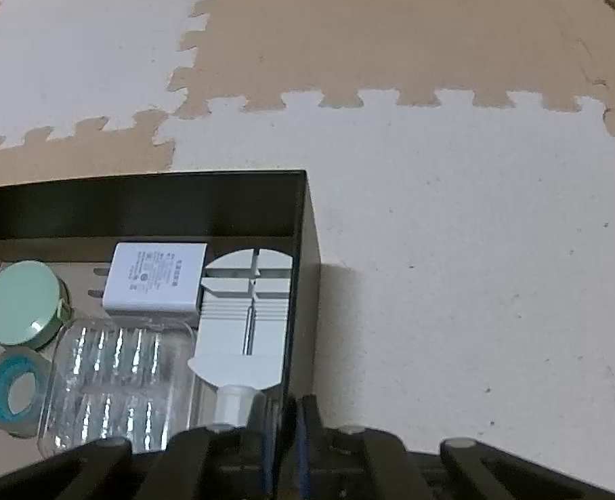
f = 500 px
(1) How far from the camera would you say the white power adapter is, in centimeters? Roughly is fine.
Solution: 22
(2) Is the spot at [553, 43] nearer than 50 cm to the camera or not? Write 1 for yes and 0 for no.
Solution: 1
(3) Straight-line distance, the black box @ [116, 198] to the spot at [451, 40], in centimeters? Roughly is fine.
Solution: 25
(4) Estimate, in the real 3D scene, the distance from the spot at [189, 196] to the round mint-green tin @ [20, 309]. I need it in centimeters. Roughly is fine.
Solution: 11
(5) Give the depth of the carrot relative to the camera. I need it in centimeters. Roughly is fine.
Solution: not in the image
